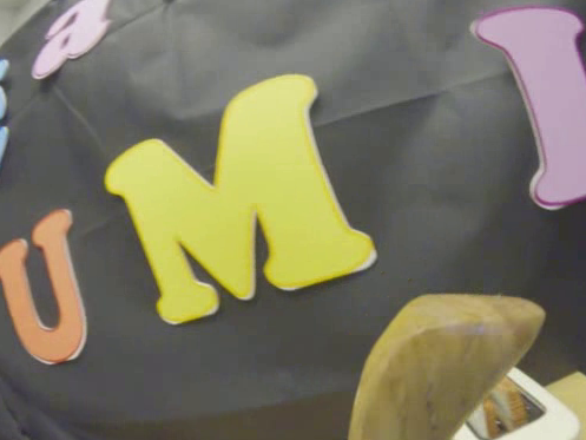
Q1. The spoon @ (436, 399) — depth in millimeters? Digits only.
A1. 70

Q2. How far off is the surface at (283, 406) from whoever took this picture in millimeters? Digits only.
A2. 514

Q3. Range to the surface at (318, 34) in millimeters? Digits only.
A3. 509

